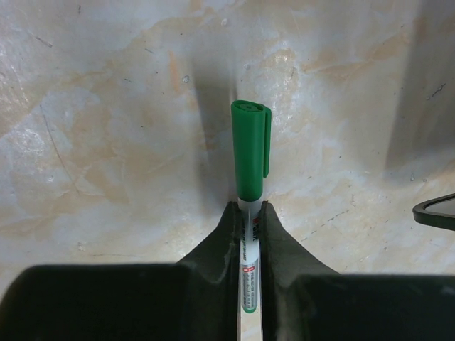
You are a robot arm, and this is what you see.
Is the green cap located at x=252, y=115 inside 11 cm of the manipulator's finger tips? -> Yes.
